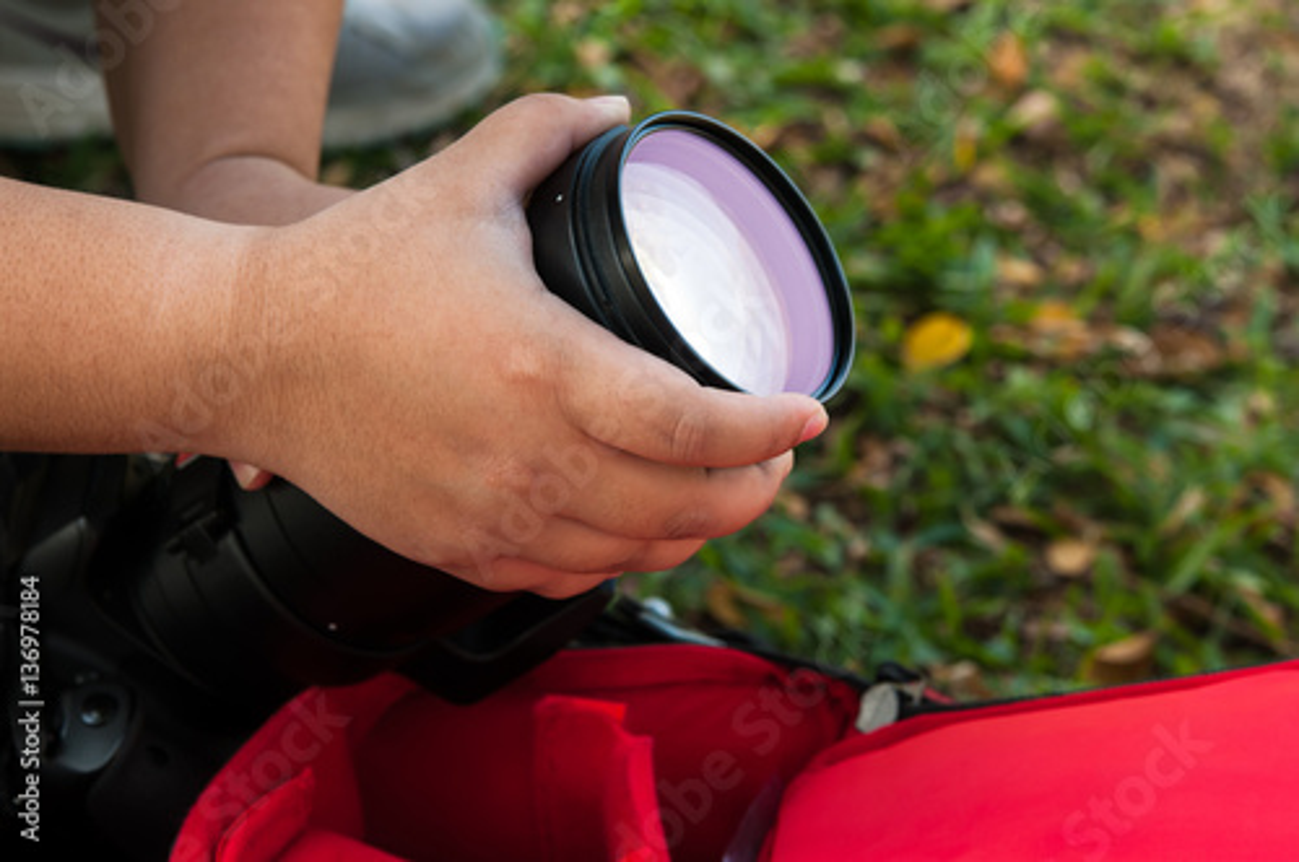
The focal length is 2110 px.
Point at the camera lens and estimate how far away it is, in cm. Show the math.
Location: (697, 255)
Endpoints: (562, 167), (850, 359)
Span in the image = sqrt((850 - 562)^2 + (359 - 167)^2) = 346 px
Actual span: about 8.8 cm
Depth = focal length * actual span / span in the image = 2110 * 8.8 / 346 = 53.7 cm
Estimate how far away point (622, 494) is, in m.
0.493
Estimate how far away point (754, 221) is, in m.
0.558
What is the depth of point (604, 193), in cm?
49.3
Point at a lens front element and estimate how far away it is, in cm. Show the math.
Location: (726, 263)
Endpoints: (645, 136), (809, 393)
Span in the image = sqrt((809 - 645)^2 + (393 - 136)^2) = 305 px
Actual span: about 7.8 cm
Depth = focal length * actual span / span in the image = 2110 * 7.8 / 305 = 54.0 cm
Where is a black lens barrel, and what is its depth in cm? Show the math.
Location: (617, 271)
Endpoints: (531, 203), (850, 310)
Span in the image = sqrt((850 - 531)^2 + (310 - 203)^2) = 336 px
Actual span: about 7.8 cm
Depth = focal length * actual span / span in the image = 2110 * 7.8 / 336 = 49.0 cm
